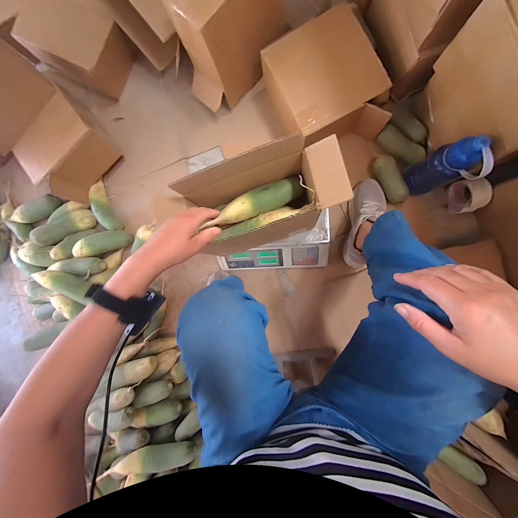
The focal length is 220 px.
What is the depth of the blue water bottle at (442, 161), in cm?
53.0
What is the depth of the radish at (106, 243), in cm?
71.5
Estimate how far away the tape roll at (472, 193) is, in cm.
59.9
